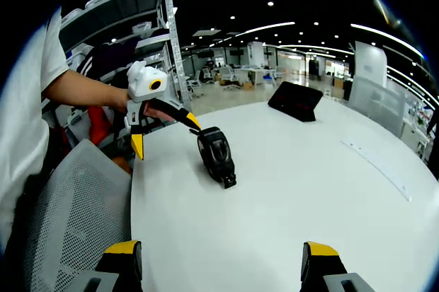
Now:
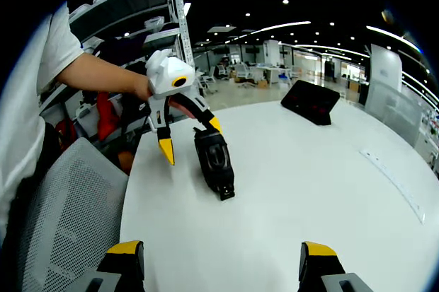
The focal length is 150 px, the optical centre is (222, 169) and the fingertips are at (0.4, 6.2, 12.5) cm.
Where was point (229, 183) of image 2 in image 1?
[230, 173]
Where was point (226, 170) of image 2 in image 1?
[228, 162]
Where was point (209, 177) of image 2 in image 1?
[213, 169]
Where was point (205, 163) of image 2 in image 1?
[209, 157]
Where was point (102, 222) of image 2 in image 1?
[111, 221]
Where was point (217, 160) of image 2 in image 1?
[221, 153]
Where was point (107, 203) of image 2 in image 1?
[113, 202]
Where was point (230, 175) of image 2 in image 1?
[231, 166]
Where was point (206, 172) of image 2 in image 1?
[209, 165]
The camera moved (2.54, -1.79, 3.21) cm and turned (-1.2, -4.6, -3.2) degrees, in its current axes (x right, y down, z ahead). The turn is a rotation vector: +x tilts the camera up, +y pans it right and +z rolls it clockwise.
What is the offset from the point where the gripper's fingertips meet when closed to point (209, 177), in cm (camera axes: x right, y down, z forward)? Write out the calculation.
Match in image 1: (213, 169)
Lens distortion: small
Corrected for the turn = (213, 169) rotated by (1.2, 4.6, 3.2) degrees = (225, 166)
Parallax in x = 225 - 209 = 16 px
Pixels from centre = 225 - 222 = 3 px
Depth = (focal length × move right - pixels from centre × move ahead) / parallax = (150 × 2.54 - 3 × 3.21) / 16 = (381 - 9.63) / 16 = 371.37 / 16 = 23.2 cm
Right of the camera = (x - centre x) × depth / focal length = (209 - 222) × 23.2 / 150 = -2.0 cm
Down from the camera = (y - centre y) × depth / focal length = (177 - 169) × 23.2 / 150 = 1.2 cm
From the fingertips = (right, down, depth) - fingertips = (-2.0, 1.2, 23.2) - (0.4, 6.2, 12.5) = (-2.4, -5.0, 10.7) cm
Would the fingertips close on that exact spot? no
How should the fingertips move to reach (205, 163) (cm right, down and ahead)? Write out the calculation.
Match in image 1: (209, 157)
Lens distortion: small
Corrected for the turn = (209, 157) rotated by (1.2, 4.6, 3.2) degrees = (222, 154)
Parallax in x = 222 - 205 = 17 px
Pixels from centre = 222 - 222 = 0 px
Depth = (focal length × move right - pixels from centre × move ahead) / parallax = (150 × 2.54 - 0 × 3.21) / 17 = (381 - 0) / 17 = 381 / 17 = 22.4 cm
Right of the camera = (x - centre x) × depth / focal length = (205 - 222) × 22.4 / 150 = -2.5 cm
Down from the camera = (y - centre y) × depth / focal length = (163 - 169) × 22.4 / 150 = -0.9 cm
From the fingertips = (right, down, depth) - fingertips = (-2.5, -0.9, 22.4) - (0.4, 6.2, 12.5) = (-2.9, -7.1, 9.9) cm
Would the fingertips close on that exact spot? no
